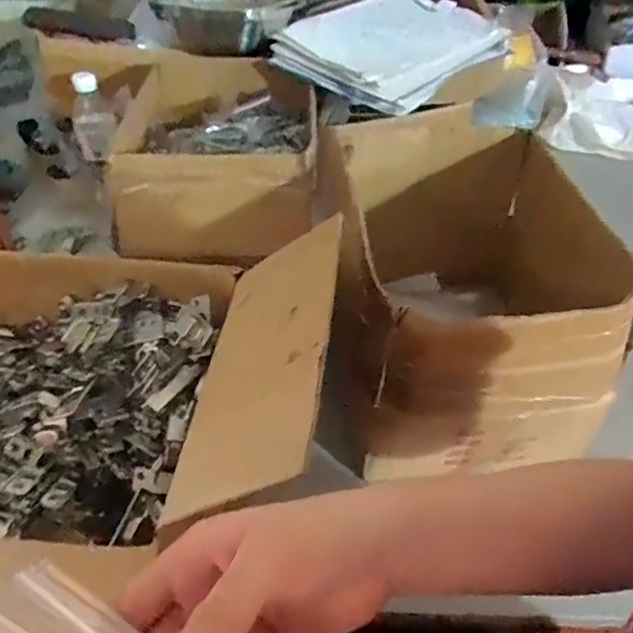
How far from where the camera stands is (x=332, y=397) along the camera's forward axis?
546 mm

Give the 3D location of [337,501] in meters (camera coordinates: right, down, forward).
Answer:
(0.010, 0.092, 0.292)

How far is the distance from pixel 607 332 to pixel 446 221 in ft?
1.22

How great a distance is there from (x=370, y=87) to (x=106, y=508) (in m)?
0.63

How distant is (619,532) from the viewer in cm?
35.9

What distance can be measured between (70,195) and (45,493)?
2.356 feet

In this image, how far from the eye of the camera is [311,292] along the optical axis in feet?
1.51

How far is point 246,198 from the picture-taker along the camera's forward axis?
69.5 cm

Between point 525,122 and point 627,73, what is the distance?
0.22m

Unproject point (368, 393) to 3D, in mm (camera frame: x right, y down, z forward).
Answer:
(48, 70, 535)

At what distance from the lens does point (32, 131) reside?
1078mm

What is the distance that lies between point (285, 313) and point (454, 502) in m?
0.21

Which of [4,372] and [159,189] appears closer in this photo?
[4,372]

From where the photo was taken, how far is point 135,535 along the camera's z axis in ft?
1.43

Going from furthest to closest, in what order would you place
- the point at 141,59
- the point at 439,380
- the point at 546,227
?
the point at 141,59 → the point at 546,227 → the point at 439,380

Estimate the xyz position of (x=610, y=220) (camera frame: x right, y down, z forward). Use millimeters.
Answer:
(648, -210, 1294)

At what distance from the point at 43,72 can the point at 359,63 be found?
53.3 cm

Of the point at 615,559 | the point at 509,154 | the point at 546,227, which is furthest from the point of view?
the point at 546,227

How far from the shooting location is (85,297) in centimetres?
65.2

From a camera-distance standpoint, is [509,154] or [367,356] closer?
[367,356]

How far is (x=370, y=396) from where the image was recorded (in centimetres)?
53.7

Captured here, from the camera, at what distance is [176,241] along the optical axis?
29.47 inches

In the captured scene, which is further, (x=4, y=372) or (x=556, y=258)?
(x=556, y=258)
